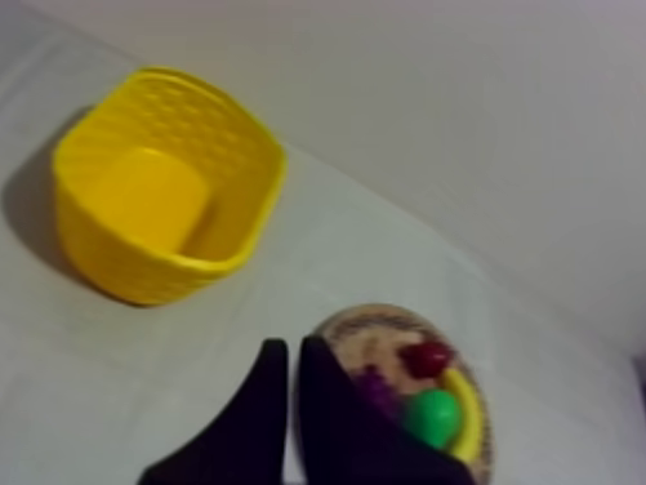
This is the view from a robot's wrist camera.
Which is further into the scene, the basket at column 142, row 274 or the pear at column 431, row 417?
[A] the pear
[B] the basket
Answer: [A] the pear
How much distance lies between the spot at pixel column 66, row 168 and the spot at pixel column 205, row 185, point to point?
[A] 419 mm
[B] 231 mm
Answer: [B] 231 mm
If you stretched a string from the basket at column 142, row 274 straight to the spot at pixel column 606, row 243, how long would it be?
[A] 849 mm
[B] 435 mm
Answer: [A] 849 mm
